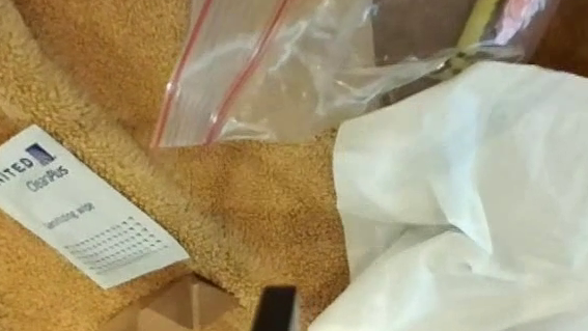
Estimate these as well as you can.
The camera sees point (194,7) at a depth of 23.4 cm.
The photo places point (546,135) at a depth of 29.6 cm.
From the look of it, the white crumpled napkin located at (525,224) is 31.9 cm from the camera.
